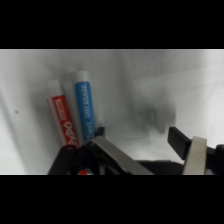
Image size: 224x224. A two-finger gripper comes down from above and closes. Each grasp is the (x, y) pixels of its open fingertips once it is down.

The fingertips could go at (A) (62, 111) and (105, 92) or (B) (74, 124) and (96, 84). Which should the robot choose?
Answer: A

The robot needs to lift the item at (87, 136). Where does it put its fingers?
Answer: [[67, 108], [102, 101]]

